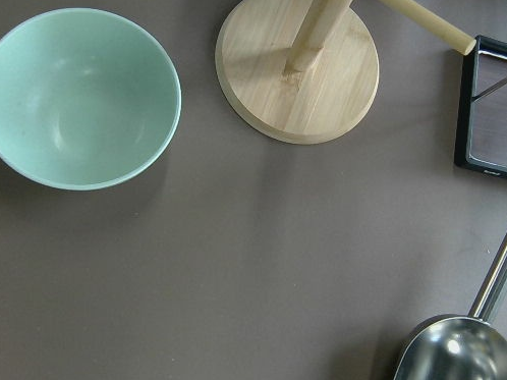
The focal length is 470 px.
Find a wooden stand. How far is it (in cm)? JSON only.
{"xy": [297, 57], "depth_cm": 39.5}
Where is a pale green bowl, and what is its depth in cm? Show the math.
Pixel: (78, 100)
Endpoints: (78, 8), (78, 188)
Apparent size = 188 - 8 = 180 px
Actual size ≈ 13.2 cm
Depth = focal length × actual size / apparent size = 470 × 13.2 / 180 = 34.5 cm
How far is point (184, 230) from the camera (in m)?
0.379
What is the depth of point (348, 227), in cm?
40.7
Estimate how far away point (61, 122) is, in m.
0.368
